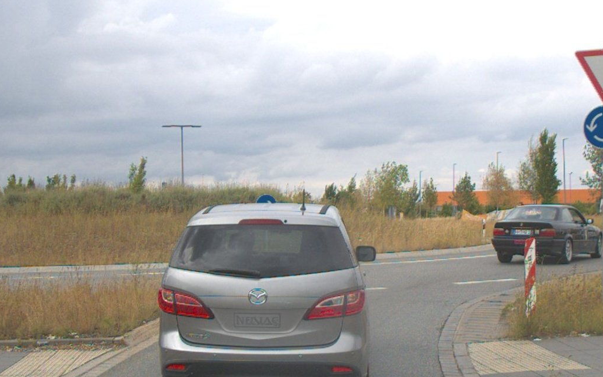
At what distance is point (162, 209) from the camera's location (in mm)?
30038

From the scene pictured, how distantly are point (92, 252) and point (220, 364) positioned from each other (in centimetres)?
1829

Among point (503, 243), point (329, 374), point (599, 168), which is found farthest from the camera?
point (599, 168)

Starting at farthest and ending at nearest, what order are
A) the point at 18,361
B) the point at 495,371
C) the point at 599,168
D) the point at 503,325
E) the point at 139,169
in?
the point at 599,168 → the point at 139,169 → the point at 503,325 → the point at 18,361 → the point at 495,371

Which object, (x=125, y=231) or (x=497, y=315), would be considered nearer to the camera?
(x=497, y=315)

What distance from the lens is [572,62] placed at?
1390 centimetres

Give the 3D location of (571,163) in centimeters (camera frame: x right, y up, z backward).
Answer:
(387, 34, -1383)

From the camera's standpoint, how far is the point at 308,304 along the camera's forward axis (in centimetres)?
713

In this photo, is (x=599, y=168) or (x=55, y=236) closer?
(x=55, y=236)

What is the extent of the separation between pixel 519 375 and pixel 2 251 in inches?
667

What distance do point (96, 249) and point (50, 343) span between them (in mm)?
14596

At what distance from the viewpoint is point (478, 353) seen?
410 inches

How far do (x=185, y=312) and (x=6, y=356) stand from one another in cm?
398

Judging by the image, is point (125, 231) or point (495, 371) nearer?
point (495, 371)

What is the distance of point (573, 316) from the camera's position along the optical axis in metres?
11.8

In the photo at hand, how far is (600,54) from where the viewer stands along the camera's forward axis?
45.3 feet

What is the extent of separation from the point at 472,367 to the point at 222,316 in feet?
10.9

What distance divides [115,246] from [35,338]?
48.4ft

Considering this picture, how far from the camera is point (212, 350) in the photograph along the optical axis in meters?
7.17

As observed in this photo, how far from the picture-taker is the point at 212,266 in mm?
7177

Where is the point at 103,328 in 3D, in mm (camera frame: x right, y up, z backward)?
(-2371, -1596, -11218)

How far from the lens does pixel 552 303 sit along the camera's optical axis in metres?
12.7

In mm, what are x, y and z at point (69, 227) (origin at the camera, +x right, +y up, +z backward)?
(-6819, -1093, -27607)
